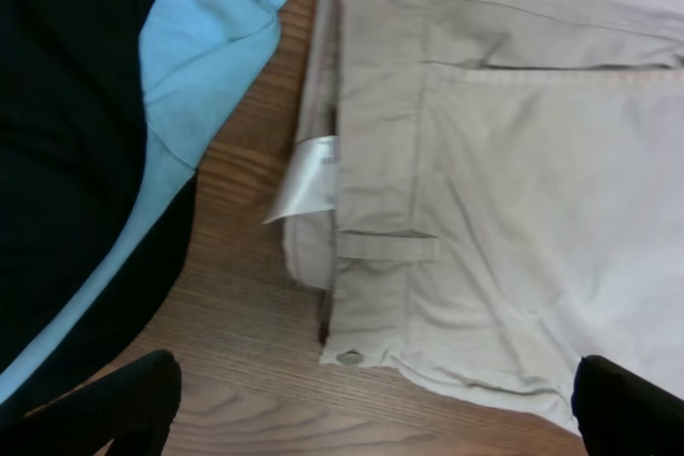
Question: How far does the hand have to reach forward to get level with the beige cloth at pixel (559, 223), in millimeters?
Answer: 178mm

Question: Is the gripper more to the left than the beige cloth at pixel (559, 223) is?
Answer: Yes

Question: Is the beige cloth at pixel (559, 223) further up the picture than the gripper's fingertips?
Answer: Yes

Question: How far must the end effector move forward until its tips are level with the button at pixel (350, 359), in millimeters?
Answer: 138mm

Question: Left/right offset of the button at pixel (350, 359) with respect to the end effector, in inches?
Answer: 0.8in left

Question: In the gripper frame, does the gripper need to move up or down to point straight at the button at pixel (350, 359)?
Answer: Down

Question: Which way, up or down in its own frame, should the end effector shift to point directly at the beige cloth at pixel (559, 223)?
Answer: Down

